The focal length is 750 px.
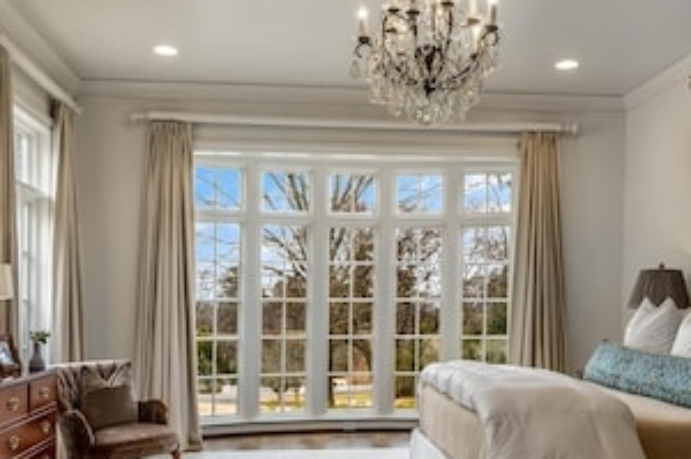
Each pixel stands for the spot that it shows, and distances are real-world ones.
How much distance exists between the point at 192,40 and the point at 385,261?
258 centimetres

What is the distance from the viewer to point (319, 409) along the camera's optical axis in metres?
6.74

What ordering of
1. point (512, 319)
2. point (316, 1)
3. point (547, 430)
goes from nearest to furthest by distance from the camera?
point (547, 430), point (316, 1), point (512, 319)

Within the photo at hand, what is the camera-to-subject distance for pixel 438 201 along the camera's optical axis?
7019 millimetres

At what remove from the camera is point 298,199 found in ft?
22.9

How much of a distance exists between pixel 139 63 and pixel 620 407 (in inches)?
175

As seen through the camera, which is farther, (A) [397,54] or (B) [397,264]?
(B) [397,264]

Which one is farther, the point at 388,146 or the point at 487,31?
the point at 388,146

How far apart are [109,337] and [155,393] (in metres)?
0.62

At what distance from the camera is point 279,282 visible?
270 inches

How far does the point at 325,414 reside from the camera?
6.73m

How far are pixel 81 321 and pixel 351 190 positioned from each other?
8.54 feet

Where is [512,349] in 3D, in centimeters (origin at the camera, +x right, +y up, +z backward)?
(144, -103, -635)

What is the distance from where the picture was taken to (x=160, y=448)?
4.41 metres

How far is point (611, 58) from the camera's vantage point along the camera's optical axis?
5.71 meters

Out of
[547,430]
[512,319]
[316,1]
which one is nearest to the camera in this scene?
[547,430]

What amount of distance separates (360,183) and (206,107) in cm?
151

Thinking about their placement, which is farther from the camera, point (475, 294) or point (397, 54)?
point (475, 294)

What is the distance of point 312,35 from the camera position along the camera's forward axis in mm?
5307

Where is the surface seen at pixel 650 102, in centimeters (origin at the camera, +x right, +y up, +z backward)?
(251, 102, -626)

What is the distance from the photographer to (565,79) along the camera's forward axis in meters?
6.23

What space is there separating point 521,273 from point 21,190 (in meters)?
3.94

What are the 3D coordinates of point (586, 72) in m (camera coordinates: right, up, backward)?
(1.89, 1.20, -6.04)
